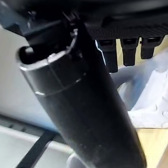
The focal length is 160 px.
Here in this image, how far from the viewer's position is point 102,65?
6.4cm

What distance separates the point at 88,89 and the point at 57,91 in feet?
0.037

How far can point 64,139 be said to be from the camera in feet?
0.246

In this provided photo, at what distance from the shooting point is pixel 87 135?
2.74 inches

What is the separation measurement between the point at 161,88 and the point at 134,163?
0.056 metres

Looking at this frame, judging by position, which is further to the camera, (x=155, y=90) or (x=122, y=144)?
(x=155, y=90)

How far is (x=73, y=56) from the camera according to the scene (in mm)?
55

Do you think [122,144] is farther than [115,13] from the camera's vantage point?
Yes

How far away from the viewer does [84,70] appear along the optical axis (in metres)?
0.058

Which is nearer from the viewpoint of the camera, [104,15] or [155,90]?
[104,15]

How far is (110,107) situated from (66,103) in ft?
0.061

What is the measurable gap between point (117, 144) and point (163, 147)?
7.6cm

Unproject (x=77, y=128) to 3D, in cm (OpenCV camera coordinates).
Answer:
(-0.3, 1.9, 6.8)

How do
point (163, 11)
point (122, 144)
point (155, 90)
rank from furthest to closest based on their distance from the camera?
point (155, 90)
point (122, 144)
point (163, 11)

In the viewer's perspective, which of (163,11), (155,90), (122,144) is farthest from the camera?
(155,90)

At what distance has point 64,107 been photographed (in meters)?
0.063

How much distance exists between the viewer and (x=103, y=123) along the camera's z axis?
0.220 ft

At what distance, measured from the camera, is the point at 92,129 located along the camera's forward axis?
0.223 ft

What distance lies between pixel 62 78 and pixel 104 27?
25 mm

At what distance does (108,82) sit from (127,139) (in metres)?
0.030

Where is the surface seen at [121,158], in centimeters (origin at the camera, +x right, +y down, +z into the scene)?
(1.9, 3.7, 7.6)

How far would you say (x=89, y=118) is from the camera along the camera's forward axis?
66mm

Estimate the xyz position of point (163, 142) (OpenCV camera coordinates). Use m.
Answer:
(0.067, 0.050, 0.124)
